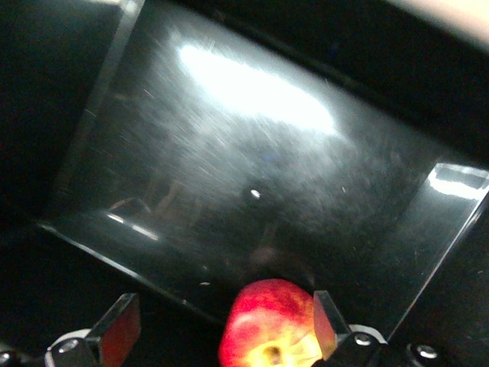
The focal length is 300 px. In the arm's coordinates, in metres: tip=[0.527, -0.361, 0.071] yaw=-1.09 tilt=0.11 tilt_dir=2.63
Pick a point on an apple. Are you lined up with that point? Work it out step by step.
Apple: at (269, 332)
Going straight down, the gripper lands at: (243, 249)
Error right in the image ≈ 0.022 m
Error up in the image ≈ -0.032 m
Image right, in the arm's axes = (cos(yaw), sin(yaw)) = (cos(-1.09), sin(-1.09)) = (0.462, -0.887)
Image up, in the arm's axes = (-sin(yaw), cos(yaw)) = (0.887, 0.462)
Move = error right × image right + error up × image up = 0.022 × (0.462, -0.887) + (-0.032) × (0.887, 0.462) = (-0.018, -0.034) m
Goal = tip + move = (0.527, -0.361) + (-0.018, -0.034) = (0.509, -0.395) m
Distance to move = √((-0.018)² + (-0.034)²) = 0.038 m
Lined up (within 0.02 m)? 0.038 ≥ 0.02, so no
